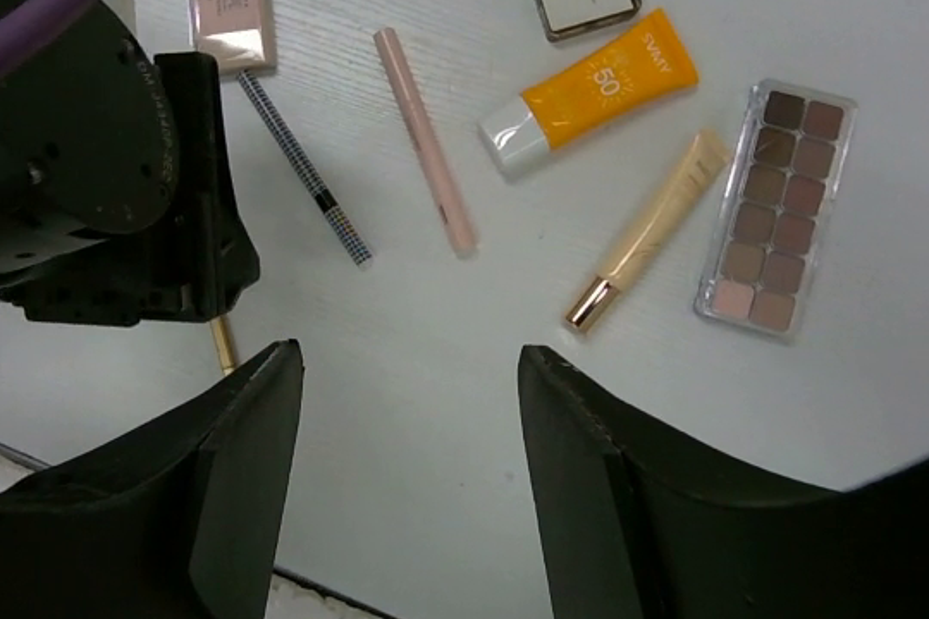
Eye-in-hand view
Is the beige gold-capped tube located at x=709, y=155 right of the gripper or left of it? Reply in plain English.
Right, judging by the image.
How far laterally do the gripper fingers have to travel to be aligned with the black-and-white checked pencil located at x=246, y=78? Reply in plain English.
Roughly 9.1 cm to the left for the black-and-white checked pencil located at x=246, y=78.
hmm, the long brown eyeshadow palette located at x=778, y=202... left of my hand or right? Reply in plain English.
Looks like right.
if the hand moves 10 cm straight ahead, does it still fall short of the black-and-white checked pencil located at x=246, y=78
yep
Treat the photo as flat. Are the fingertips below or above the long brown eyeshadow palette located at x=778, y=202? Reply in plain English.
In the photo, the fingertips are below the long brown eyeshadow palette located at x=778, y=202.
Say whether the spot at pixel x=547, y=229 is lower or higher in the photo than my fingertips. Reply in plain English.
In the photo, the spot at pixel x=547, y=229 appears higher than the fingertips.
